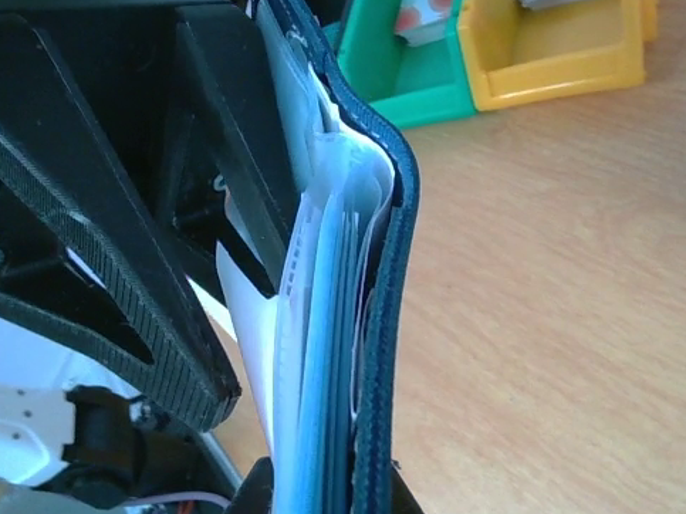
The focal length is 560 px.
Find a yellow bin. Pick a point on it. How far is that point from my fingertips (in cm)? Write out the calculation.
Where the fingertips would meet: pixel (322, 484), depth ≈ 9.5 cm
Yellow bin: pixel (611, 24), depth ≈ 42.5 cm
Ahead = object depth − fingertip depth = 42.5 − 9.5 = 33.0 cm
Right of the fingertips ≈ 22.5 cm
Down from the fingertips ≈ -23.5 cm
Distance = √(ahead² + right² + down²) = √(33.0² + 22.5² + (-23.5)²) = 46.3 cm
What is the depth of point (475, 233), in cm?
44.0
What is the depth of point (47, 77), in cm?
9.5
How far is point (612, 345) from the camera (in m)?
0.35
